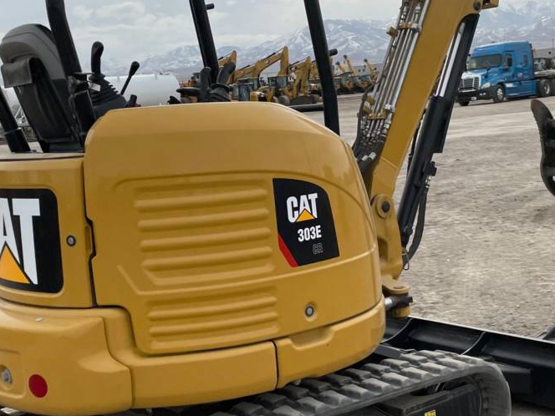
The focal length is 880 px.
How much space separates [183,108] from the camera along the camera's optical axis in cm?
348

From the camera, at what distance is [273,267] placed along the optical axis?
11.9 ft

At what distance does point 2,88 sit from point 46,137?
0.50 m

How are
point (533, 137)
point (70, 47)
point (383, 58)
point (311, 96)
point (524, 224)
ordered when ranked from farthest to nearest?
1. point (311, 96)
2. point (533, 137)
3. point (524, 224)
4. point (383, 58)
5. point (70, 47)

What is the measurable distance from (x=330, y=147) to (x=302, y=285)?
63cm

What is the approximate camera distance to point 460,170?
15420mm

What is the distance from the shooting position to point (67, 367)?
11.2 ft

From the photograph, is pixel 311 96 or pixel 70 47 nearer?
pixel 70 47

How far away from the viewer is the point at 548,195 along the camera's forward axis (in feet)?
39.6

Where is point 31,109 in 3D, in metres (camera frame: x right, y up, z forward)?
(-1.09, 0.44, 3.86)

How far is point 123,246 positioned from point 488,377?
2245 mm

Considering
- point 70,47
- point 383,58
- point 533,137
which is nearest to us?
point 70,47

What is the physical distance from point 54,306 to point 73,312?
10cm

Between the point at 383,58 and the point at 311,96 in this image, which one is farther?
the point at 311,96

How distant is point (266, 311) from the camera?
11.9ft

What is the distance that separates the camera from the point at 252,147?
357 centimetres

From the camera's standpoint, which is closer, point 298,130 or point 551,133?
point 298,130

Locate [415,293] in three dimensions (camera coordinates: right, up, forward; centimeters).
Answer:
(125, -78, 794)

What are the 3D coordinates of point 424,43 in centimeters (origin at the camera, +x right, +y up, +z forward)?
(88, 98, 528)

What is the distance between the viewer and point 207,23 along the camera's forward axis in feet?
15.9

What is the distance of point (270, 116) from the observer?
3689 mm

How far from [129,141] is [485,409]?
8.30ft

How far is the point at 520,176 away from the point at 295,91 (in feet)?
96.1
